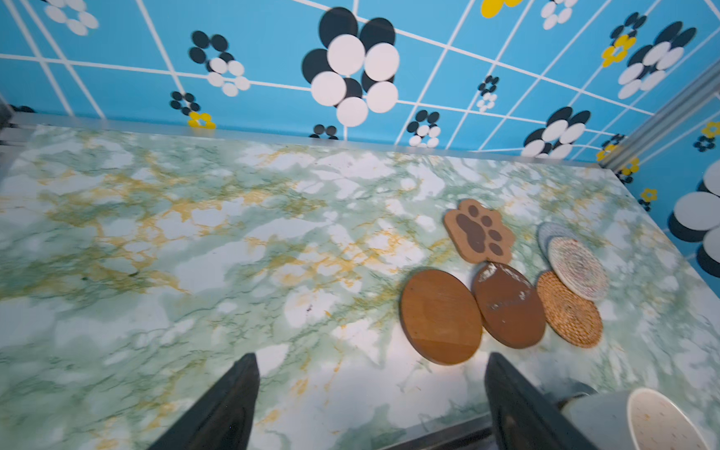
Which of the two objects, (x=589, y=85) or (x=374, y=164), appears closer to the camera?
(x=374, y=164)

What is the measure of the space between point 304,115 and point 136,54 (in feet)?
0.742

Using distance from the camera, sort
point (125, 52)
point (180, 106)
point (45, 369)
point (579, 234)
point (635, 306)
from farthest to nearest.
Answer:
point (579, 234)
point (635, 306)
point (180, 106)
point (125, 52)
point (45, 369)

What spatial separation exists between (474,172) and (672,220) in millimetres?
519

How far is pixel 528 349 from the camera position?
1.212ft

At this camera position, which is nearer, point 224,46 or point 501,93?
point 224,46

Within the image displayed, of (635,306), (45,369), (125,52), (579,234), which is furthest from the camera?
(579,234)

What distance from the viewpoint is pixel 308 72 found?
410 millimetres

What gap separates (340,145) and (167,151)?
25.5 centimetres

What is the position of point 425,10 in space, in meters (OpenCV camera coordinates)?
(0.092, -0.281, 0.369)

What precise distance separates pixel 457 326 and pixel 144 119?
526 millimetres

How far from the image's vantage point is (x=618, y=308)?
0.443m

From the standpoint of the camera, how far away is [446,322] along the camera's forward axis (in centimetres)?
34.7

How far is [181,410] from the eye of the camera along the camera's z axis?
0.256m

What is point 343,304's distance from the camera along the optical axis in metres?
0.335

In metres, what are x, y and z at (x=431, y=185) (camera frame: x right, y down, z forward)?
(0.128, -0.066, 0.484)

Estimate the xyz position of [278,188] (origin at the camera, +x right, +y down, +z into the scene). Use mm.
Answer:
(-116, -51, 400)

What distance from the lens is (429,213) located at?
1.472 feet

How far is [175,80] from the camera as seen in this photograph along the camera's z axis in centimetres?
38.7

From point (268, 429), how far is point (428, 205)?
34.4 cm

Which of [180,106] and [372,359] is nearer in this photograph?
[372,359]

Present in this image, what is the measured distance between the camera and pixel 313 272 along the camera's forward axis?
13.60 inches

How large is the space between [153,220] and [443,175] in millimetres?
440
